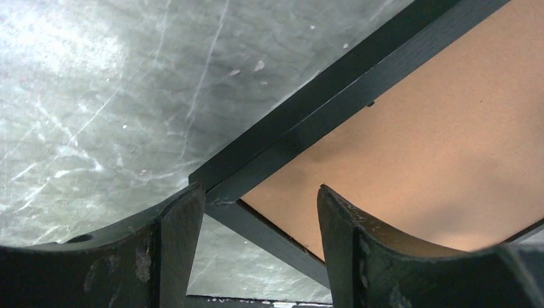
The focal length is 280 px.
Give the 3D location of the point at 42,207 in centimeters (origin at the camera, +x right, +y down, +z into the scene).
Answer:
(-13.4, 3.0, 16.0)

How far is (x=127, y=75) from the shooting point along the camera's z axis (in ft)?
0.428

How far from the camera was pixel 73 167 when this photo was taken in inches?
5.92

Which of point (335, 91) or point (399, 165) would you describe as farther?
point (399, 165)

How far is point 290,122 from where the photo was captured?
0.493 ft

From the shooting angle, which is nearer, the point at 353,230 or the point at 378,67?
the point at 353,230

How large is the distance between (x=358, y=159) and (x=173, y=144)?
115 mm

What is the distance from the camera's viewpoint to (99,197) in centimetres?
16.7

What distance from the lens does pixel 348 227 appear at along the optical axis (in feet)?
0.298

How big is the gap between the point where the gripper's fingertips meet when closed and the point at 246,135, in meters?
0.034

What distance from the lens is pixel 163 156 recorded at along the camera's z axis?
16.2cm

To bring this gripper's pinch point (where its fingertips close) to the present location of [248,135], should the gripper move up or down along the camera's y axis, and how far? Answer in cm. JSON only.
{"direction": "up", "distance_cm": 2.9}

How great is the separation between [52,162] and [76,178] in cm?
1.5

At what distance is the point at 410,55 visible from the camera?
140 millimetres

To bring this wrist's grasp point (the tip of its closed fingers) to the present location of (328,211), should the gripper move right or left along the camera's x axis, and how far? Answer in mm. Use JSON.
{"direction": "right", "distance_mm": 31}

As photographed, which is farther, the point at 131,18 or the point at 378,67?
the point at 378,67

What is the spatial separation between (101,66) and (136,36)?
22 mm

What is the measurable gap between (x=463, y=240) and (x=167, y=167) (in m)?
0.304

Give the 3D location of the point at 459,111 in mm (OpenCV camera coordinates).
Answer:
(122, -29, 177)

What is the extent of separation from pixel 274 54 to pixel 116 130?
92 millimetres

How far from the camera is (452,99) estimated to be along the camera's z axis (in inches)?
6.68

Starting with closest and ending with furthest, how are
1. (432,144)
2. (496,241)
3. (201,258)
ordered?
1. (432,144)
2. (201,258)
3. (496,241)

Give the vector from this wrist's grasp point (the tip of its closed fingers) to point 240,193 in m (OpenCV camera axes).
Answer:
(-0.012, 0.005, 0.014)

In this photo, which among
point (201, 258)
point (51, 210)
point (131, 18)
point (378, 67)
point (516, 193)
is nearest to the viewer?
point (131, 18)

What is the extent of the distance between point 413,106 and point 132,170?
0.562 feet

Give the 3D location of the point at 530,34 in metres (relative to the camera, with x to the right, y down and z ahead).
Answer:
(0.148, -0.069, 0.156)

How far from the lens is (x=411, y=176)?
0.203 meters
